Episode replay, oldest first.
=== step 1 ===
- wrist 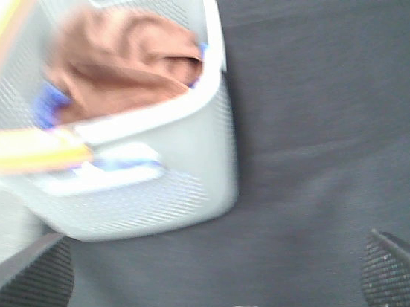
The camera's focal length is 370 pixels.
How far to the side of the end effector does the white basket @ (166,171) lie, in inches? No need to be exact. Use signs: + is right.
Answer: -2
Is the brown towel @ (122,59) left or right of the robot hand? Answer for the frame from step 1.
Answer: left
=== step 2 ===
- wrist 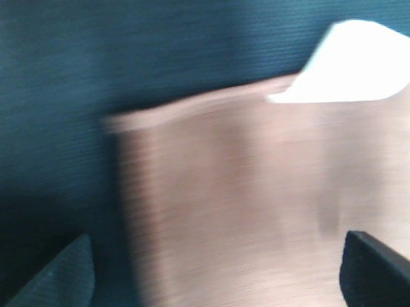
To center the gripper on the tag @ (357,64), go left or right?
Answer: right
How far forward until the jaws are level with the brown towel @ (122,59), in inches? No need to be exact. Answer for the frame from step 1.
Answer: 17
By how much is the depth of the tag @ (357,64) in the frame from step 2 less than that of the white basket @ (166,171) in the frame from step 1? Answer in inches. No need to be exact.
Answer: 9
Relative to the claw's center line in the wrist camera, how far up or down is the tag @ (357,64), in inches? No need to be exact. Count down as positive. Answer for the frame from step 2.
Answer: -2
